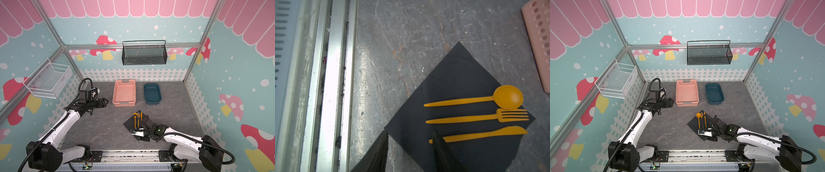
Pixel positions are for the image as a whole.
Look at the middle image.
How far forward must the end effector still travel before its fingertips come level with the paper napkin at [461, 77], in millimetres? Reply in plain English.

The axial distance from the jaws to the paper napkin at [461, 77] is 101 mm.

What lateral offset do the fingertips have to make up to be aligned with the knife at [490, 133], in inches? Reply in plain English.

The arm's lateral step to align the jaws with the knife at [490, 133] is 5.6 in right.

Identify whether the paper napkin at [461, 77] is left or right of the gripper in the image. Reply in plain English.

To grasp the paper napkin at [461, 77], the jaws have to slide right.

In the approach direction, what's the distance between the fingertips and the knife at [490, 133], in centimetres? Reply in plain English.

Projected onto the approach axis, the distance from the fingertips to the knife at [490, 133] comes to 4.9 cm.

